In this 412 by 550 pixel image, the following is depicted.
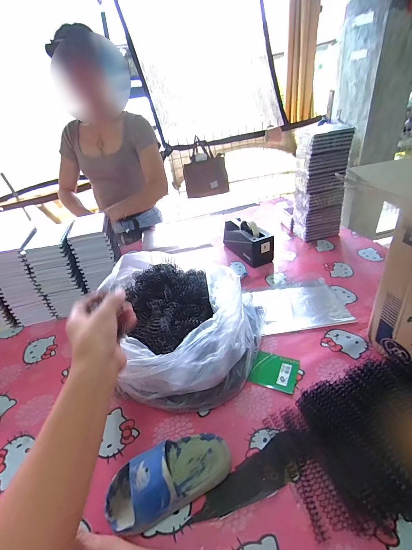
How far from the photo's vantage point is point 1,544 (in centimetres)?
18.9

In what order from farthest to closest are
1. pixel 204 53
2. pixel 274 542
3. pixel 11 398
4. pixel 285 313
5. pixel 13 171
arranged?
pixel 204 53, pixel 13 171, pixel 285 313, pixel 11 398, pixel 274 542

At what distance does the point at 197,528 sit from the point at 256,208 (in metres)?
1.177

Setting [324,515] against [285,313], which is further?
[285,313]

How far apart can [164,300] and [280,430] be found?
0.296 meters

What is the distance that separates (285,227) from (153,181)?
0.559 m

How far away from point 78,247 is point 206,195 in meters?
1.265

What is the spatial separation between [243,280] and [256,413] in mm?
400

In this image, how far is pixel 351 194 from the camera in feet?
6.044

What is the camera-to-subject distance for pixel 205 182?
1.754 m

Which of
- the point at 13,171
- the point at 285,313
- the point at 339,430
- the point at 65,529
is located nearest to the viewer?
the point at 65,529

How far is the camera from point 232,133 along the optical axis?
1801mm

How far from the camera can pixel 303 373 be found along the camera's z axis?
54.3cm

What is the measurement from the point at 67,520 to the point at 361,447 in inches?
14.14

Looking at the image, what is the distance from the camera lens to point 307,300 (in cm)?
72.5

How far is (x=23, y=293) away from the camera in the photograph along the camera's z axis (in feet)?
2.322

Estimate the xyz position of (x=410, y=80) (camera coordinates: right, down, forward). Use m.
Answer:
(1.193, -1.134, 1.648)

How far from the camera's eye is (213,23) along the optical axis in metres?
1.632

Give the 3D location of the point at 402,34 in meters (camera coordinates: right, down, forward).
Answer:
(1.066, -1.301, 1.530)

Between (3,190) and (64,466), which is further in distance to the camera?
(3,190)

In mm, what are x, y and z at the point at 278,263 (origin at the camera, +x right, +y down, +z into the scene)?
(230, -36, 899)

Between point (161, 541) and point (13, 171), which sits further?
point (13, 171)

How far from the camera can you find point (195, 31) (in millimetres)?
1621
